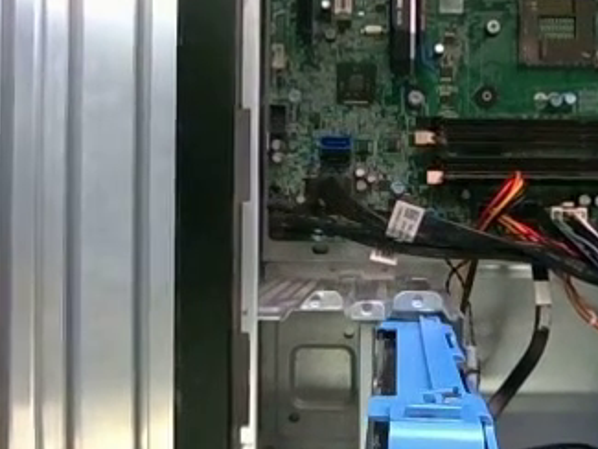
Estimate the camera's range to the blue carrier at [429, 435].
Estimated at 12.9 cm.
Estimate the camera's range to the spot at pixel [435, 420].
Estimated at 13.9 cm.
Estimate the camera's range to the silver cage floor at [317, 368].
Estimated at 41.7 cm.
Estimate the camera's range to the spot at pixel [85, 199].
Estimated at 43.2 cm.
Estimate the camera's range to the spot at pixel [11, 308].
Estimated at 43.9 cm.
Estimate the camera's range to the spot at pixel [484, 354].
Estimated at 41.0 cm.
